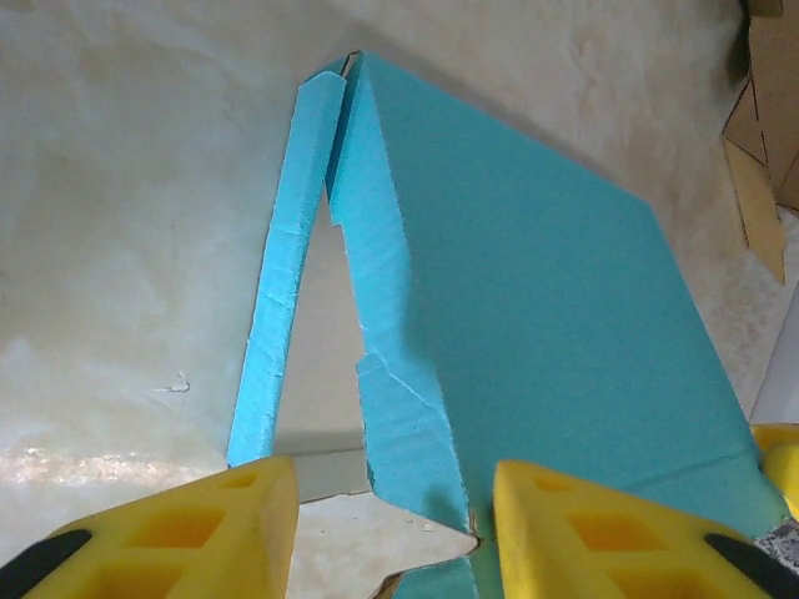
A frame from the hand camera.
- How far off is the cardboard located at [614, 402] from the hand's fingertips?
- 8.9 centimetres
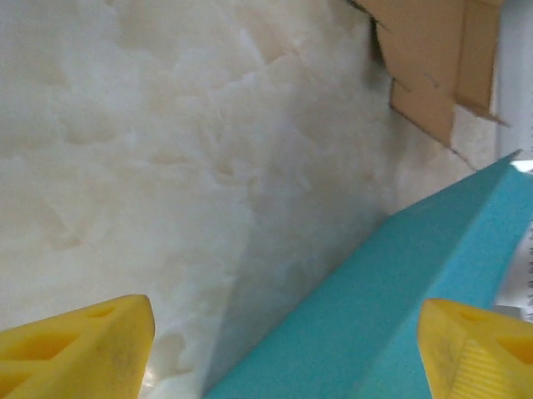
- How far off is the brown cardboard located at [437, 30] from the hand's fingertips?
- 40.6 centimetres
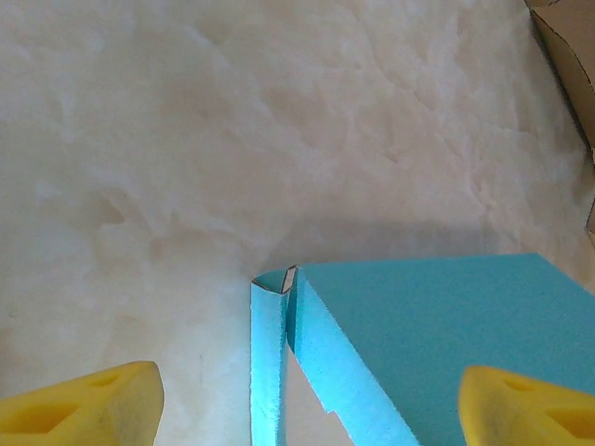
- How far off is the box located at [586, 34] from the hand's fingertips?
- 43.6 centimetres
